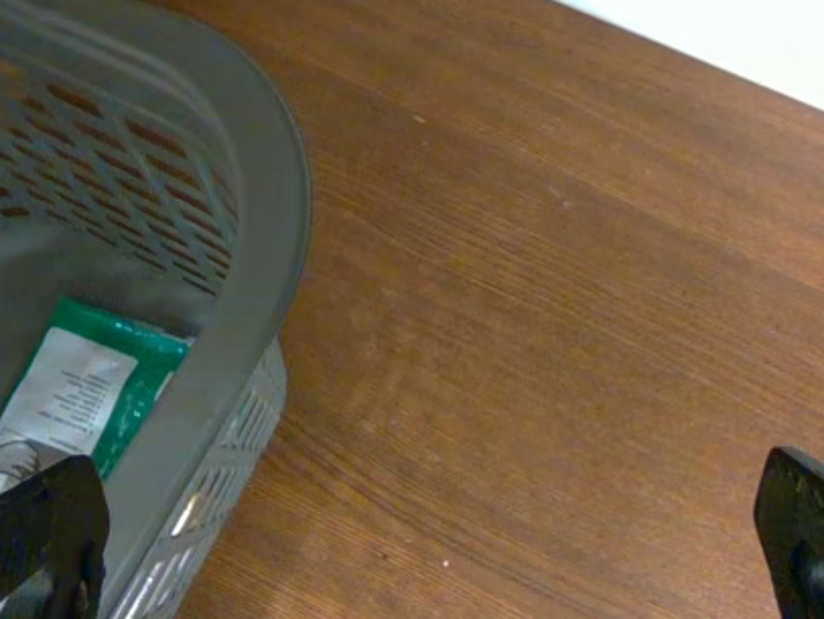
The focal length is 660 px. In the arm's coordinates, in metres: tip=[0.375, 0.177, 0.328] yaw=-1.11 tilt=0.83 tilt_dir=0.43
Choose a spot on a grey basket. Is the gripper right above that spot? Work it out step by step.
Grey basket: pixel (43, 147)
Where the gripper would land: (417, 508)
Error right in the image ≈ -0.173 m
Error up in the image ≈ 0.151 m
Image right, in the arm's axes = (cos(yaw), sin(yaw)) = (cos(-1.11), sin(-1.11)) = (0.445, -0.896)
Image up, in the arm's axes = (-sin(yaw), cos(yaw)) = (0.896, 0.445)
Move = error right × image right + error up × image up = -0.173 × (0.445, -0.896) + 0.151 × (0.896, 0.445) = (0.058, 0.222) m
Target = tip + move = (0.375, 0.177) + (0.058, 0.222) = (0.433, 0.399) m
Length of the move = √(0.058² + 0.222²) = 0.229 m
Lined up (within 0.02 m)? 0.229 ≥ 0.02, so no
